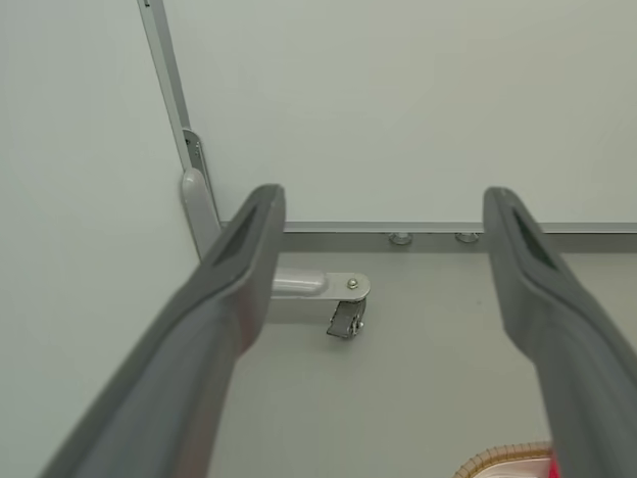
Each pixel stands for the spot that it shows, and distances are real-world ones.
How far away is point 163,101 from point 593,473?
0.520m

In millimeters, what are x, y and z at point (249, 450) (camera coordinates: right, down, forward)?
(-75, 235, 597)

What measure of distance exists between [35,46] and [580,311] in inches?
14.40

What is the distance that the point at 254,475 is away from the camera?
0.576 meters

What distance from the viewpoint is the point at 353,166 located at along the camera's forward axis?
0.683m

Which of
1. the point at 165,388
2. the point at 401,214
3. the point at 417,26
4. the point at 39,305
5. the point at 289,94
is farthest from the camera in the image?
the point at 401,214

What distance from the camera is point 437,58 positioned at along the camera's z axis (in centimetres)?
56.9

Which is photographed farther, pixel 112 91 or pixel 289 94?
pixel 289 94

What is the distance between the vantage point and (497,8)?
0.523m

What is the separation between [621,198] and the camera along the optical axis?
67.8cm

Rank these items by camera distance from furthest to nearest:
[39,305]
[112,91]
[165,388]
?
1. [112,91]
2. [39,305]
3. [165,388]

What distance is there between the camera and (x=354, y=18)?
1.797 ft

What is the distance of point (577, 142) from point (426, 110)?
8.30 inches

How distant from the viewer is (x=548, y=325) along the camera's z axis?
0.078 meters

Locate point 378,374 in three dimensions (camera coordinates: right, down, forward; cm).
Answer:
(7.7, 16.9, 65.0)

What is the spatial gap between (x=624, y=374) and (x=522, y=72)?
1.927ft

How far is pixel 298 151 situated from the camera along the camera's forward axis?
0.673 metres

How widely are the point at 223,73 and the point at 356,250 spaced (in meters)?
0.358

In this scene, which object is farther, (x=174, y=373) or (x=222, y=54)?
(x=222, y=54)

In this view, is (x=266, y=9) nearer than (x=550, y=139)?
Yes

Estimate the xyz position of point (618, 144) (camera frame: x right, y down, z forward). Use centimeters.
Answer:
(40.1, -12.5, 62.1)

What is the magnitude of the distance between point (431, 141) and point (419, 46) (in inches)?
5.24

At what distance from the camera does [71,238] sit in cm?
38.5
